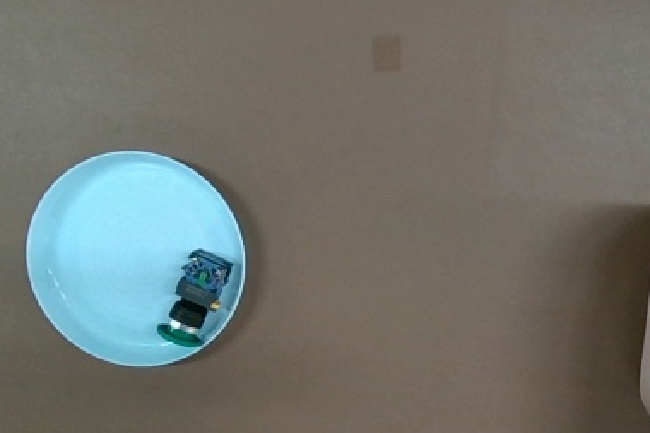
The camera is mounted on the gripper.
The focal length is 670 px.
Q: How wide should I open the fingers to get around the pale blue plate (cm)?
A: about 18.4 centimeters
